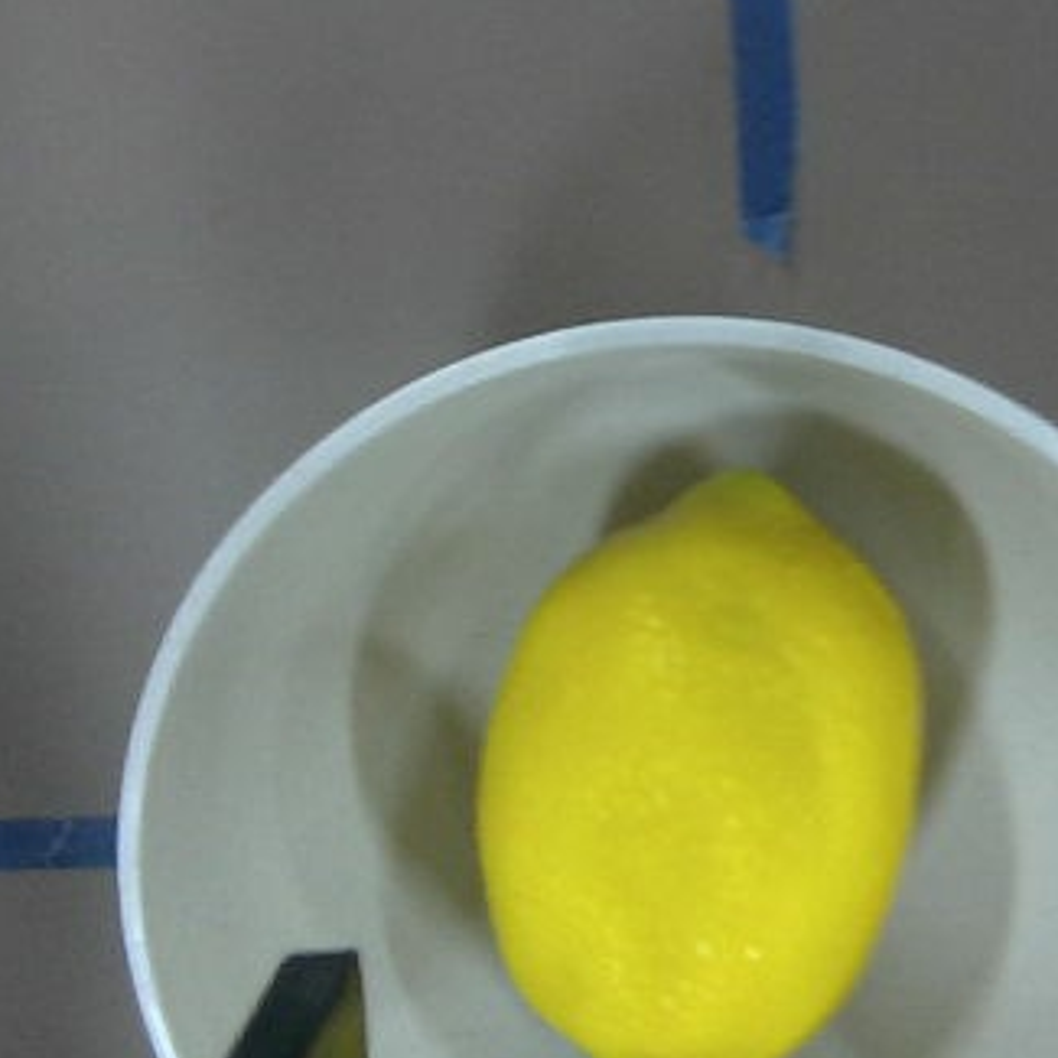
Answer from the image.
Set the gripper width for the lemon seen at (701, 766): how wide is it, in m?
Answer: 0.075
